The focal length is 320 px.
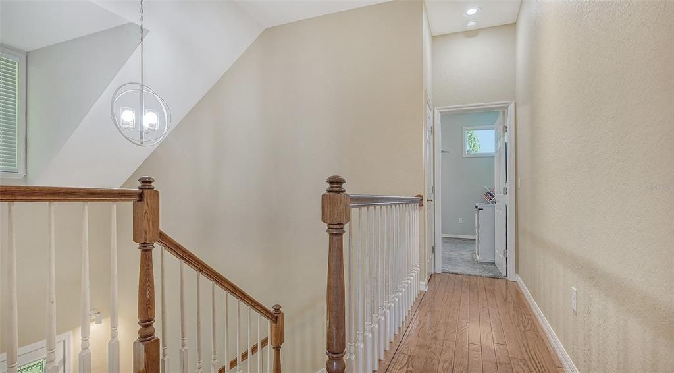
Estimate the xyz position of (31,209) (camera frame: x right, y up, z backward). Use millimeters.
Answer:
(-3517, -269, -3658)

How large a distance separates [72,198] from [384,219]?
4.75ft

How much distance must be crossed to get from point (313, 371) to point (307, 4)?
3987 millimetres

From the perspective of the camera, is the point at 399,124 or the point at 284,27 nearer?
the point at 399,124

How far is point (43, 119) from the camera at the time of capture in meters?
3.40

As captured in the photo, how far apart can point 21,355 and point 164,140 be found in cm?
279

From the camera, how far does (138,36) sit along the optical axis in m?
3.13

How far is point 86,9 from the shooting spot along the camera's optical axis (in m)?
2.87

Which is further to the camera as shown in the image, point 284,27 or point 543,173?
point 284,27

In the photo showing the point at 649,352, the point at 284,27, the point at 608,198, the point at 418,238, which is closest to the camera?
the point at 649,352

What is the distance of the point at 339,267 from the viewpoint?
4.37ft

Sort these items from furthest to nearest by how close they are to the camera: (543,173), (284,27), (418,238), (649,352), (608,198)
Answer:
(284,27)
(418,238)
(543,173)
(608,198)
(649,352)

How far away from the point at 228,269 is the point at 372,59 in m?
3.05

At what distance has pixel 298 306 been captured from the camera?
3631mm

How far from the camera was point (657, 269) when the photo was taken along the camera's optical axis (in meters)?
1.02

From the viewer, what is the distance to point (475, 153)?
7035 millimetres

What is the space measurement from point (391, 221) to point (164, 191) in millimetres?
3607

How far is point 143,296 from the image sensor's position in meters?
1.53

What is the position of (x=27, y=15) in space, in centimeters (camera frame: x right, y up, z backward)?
(-285, 157, -292)

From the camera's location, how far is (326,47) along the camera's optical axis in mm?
3596

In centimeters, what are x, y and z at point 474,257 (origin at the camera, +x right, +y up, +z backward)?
(213, -109, -490)

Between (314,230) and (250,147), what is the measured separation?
4.39 feet
